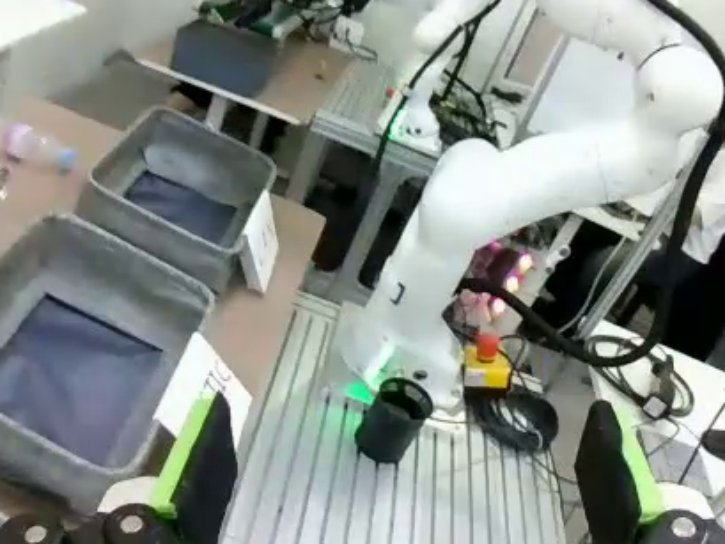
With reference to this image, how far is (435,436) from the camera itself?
99.0 centimetres

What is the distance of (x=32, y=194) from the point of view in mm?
852

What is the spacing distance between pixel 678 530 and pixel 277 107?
1.89 m

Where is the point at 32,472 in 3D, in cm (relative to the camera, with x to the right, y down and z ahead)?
(-27.7, 17.0, 47.5)

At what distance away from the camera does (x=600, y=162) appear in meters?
0.77

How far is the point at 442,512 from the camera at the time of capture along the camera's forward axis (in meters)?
0.87

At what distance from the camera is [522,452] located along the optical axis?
102.7 cm

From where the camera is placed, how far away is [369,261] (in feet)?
7.49

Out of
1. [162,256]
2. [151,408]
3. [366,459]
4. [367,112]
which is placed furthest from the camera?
[367,112]

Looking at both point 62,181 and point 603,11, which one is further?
point 62,181

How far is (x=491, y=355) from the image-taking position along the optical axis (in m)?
1.07

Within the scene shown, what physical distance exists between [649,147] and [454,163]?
0.27 metres

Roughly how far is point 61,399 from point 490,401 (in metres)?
0.71

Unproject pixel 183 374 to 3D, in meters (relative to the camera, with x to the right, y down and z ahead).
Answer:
(-0.171, 0.099, 0.596)

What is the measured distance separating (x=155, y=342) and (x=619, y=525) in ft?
2.22

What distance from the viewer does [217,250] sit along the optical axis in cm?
78.2

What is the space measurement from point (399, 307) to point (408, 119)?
3.843 feet

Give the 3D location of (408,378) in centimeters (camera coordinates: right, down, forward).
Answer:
(6.9, 16.0, 95.7)

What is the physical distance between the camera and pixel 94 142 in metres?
1.02

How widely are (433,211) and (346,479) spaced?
1.265 ft

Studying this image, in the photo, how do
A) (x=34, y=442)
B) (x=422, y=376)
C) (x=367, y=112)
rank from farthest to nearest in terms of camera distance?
1. (x=367, y=112)
2. (x=422, y=376)
3. (x=34, y=442)

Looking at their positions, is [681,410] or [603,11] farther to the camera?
[681,410]

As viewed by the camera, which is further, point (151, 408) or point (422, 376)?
point (422, 376)
